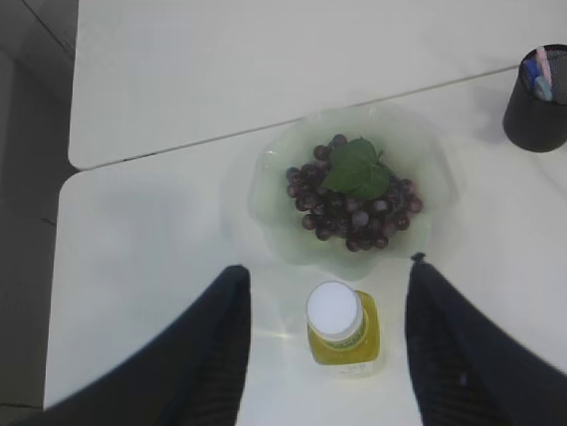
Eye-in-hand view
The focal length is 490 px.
Input: With depth held fixed, what translation aligns the gripper with the bottle?
Options: right 14 millimeters; up 157 millimeters | right 14 millimeters; down 157 millimeters
Output: right 14 millimeters; down 157 millimeters
Input: What is the remaining forward travel for the fingers to reach the bottle?
Options: 39 millimeters | 84 millimeters | 182 millimeters | 393 millimeters
Output: 182 millimeters
